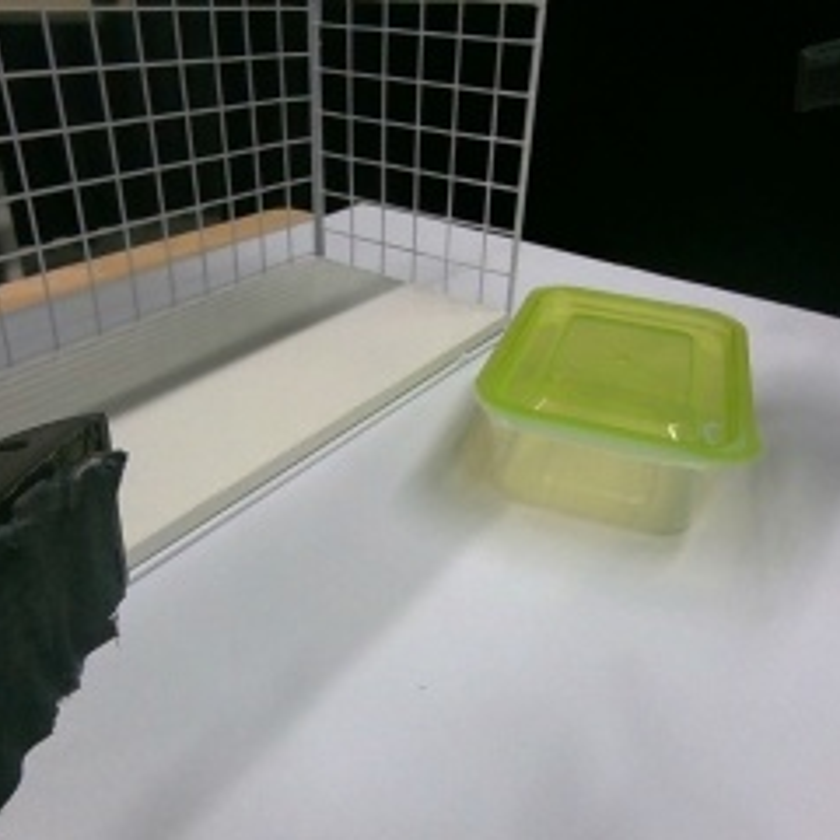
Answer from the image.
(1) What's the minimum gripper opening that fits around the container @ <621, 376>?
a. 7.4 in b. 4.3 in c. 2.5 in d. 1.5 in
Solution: b.
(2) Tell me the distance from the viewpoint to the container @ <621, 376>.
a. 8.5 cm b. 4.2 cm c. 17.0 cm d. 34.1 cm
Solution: d.
